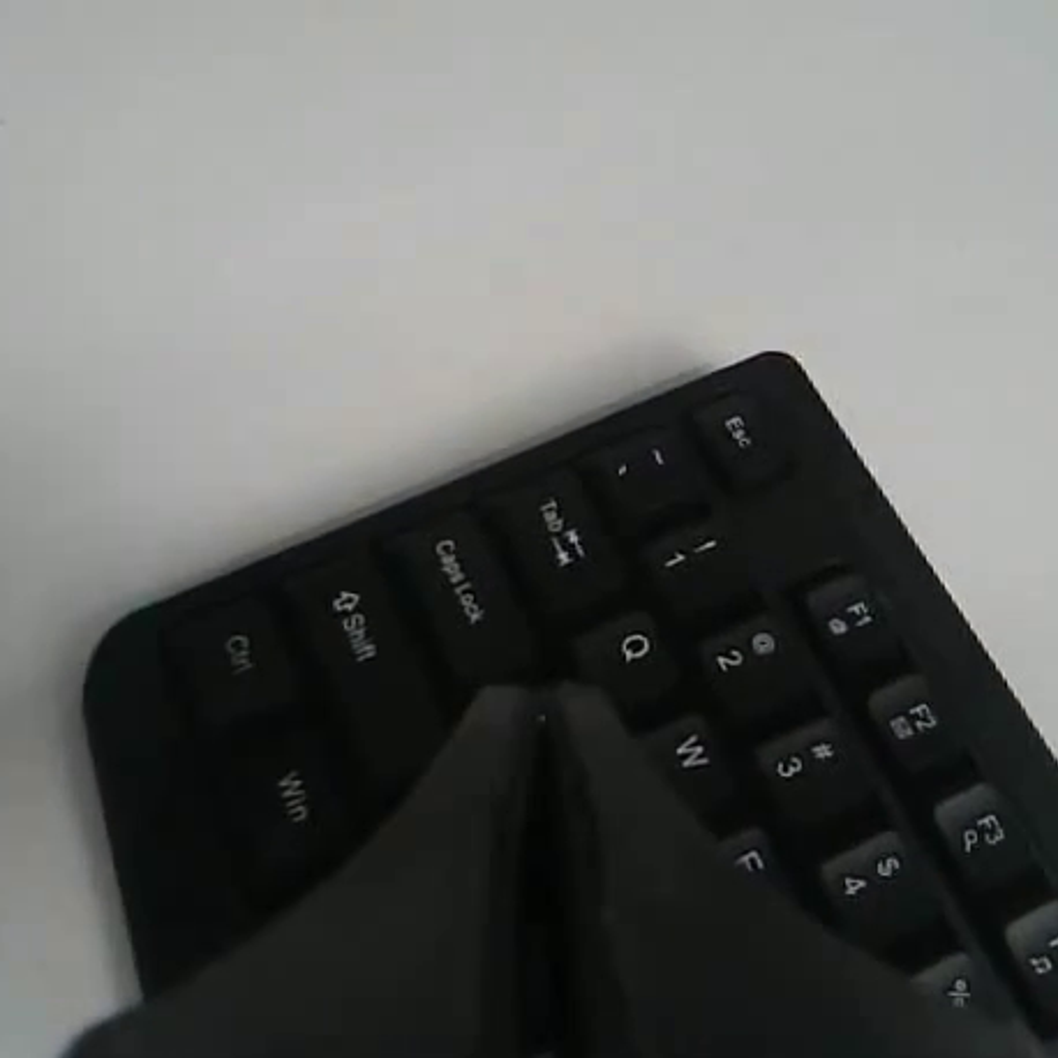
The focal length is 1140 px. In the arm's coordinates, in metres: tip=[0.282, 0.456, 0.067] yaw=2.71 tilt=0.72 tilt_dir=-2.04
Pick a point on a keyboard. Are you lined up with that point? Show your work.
Keyboard: pixel (698, 555)
Spot straight below the gripper: (509, 868)
Gap right in the picture ≈ 0.032 m
Gap up in the picture ≈ 0.051 m
Picture right, in the arm's axes = (cos(yaw), sin(yaw)) = (cos(2.71), sin(2.71)) = (-0.908, 0.418)
Picture up, in the arm's axes = (-sin(yaw), cos(yaw)) = (-0.418, -0.908)
Move = gap right × picture right + gap up × picture up = 0.032 × (-0.908, 0.418) + 0.051 × (-0.418, -0.908) = (-0.050, -0.033) m
Goal = tip + move = (0.282, 0.456) + (-0.050, -0.033) = (0.232, 0.423) m
Length of the move = √((-0.050)² + (-0.033)²) = 0.060 m
Lined up (within 0.02 m)? 0.060 ≥ 0.02, so no
